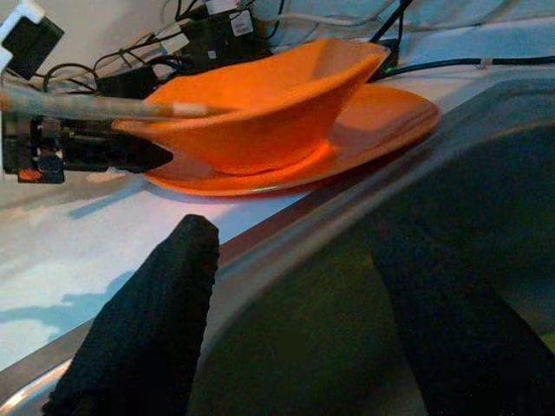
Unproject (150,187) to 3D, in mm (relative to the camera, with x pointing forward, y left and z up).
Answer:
(273, 102, 11)

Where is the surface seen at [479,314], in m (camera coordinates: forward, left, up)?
(0.064, -0.037, -0.021)

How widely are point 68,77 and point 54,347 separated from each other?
635 millimetres

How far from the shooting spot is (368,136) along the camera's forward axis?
254mm

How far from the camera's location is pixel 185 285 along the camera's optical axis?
75mm

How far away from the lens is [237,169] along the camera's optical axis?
222 mm

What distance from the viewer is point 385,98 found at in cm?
28.7

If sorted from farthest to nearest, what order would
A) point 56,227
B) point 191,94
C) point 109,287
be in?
point 191,94 > point 56,227 > point 109,287

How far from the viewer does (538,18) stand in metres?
0.311

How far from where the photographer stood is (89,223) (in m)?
0.245

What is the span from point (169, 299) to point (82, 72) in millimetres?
713

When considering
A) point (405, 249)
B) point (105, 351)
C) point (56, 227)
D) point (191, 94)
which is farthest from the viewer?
point (191, 94)

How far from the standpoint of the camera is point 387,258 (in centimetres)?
9.3

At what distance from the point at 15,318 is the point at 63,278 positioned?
28 millimetres

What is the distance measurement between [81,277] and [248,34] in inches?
20.48

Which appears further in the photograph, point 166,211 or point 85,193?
point 85,193

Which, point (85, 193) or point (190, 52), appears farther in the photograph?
point (190, 52)

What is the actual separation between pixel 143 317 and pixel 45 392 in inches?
3.89

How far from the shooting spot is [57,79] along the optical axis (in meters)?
0.621

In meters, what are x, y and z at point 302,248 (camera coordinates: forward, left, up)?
(0.174, -0.011, -0.023)

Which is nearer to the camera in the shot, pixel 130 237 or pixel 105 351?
pixel 105 351

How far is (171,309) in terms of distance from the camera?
0.068 meters

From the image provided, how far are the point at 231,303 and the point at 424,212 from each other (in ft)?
0.438
